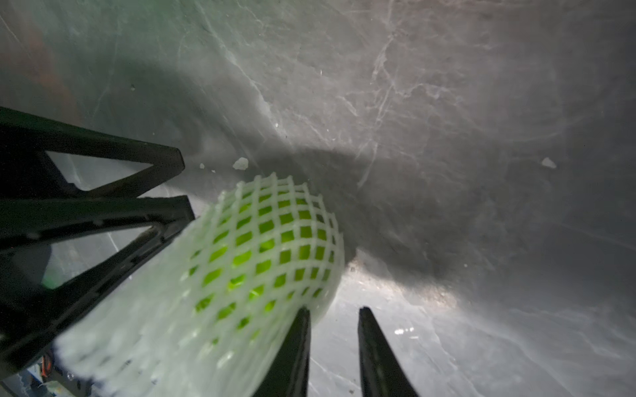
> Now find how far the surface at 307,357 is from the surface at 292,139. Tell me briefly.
I get 0.110 meters.
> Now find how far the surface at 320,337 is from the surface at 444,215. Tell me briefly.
I get 0.111 meters.
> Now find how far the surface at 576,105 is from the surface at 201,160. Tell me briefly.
I get 0.220 meters.
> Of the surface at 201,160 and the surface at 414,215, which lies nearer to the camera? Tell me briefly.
That's the surface at 414,215.
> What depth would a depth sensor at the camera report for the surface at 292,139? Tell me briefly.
About 0.144 meters.
